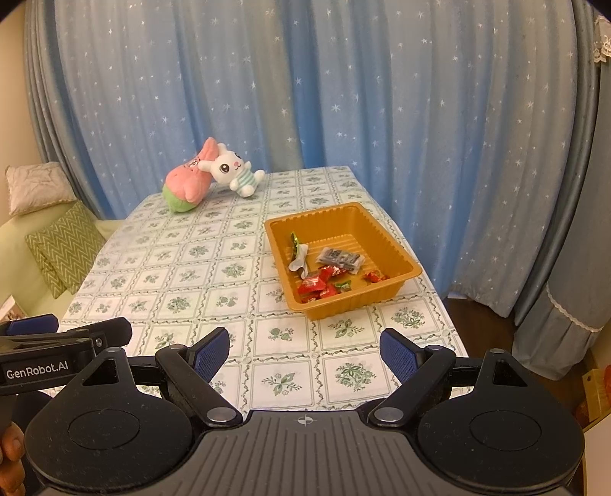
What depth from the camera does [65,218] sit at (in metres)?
1.075

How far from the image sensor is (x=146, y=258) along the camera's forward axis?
2.078 ft

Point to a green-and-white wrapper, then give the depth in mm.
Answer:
[301,253], 547 mm

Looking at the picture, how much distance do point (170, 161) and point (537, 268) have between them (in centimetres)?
171.8

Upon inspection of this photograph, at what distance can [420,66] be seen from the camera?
72.0cm

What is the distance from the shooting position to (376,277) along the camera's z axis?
481 millimetres

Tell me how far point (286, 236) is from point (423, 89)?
0.711 metres

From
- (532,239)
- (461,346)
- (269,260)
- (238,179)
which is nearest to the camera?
(461,346)

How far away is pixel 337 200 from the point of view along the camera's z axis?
75.3cm

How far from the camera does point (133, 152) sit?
1.111m

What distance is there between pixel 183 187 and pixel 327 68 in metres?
0.619

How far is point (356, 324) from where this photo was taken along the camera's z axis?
42.7cm

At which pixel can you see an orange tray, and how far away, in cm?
(394, 246), 47.1 cm

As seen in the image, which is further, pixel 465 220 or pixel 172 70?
pixel 465 220

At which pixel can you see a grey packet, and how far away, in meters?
(340, 260), 0.521 meters

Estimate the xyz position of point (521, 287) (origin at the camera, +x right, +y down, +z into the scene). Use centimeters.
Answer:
(102.8, 10.9, 107.0)

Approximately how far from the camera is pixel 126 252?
26.24 inches

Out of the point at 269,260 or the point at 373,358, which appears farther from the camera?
the point at 269,260

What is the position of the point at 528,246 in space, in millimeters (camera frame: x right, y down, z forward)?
(978, -80, 967)

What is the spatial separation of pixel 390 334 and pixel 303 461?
86 millimetres
